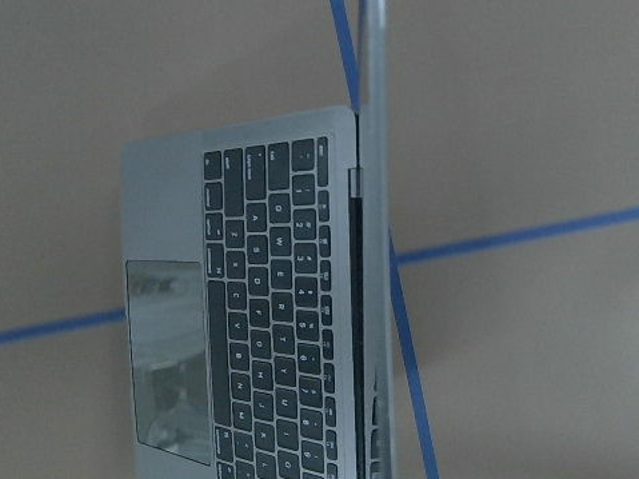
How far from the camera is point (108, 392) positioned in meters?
0.51

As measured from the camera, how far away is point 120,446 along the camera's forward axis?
0.51 meters

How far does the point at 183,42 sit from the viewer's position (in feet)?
1.59

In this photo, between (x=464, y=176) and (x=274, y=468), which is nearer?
(x=274, y=468)

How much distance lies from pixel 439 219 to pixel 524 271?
0.08 meters

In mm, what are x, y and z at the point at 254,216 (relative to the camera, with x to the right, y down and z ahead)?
(-38, -13, 359)

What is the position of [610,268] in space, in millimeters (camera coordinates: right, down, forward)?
(228, 23, 476)

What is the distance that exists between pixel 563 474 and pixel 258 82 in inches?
15.94

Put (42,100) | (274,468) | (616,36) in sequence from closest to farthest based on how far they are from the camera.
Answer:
(274,468)
(616,36)
(42,100)

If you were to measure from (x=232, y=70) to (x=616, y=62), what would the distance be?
0.949 ft

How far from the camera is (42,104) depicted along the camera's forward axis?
0.49 meters

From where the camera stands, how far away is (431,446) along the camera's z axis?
1.652 ft

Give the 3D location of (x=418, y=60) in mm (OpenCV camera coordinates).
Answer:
(74, -134, 469)

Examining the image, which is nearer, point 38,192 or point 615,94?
point 615,94

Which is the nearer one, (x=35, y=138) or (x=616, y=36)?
(x=616, y=36)

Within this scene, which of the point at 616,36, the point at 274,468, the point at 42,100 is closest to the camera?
the point at 274,468

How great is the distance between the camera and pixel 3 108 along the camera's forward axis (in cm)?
49.7

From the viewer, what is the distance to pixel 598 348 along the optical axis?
48.4 centimetres

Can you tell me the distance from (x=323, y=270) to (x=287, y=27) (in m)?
0.23

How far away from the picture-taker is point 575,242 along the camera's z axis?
476mm

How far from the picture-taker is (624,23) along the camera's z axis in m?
0.46

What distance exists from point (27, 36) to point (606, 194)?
46.1 cm

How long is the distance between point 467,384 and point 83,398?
1.041 ft
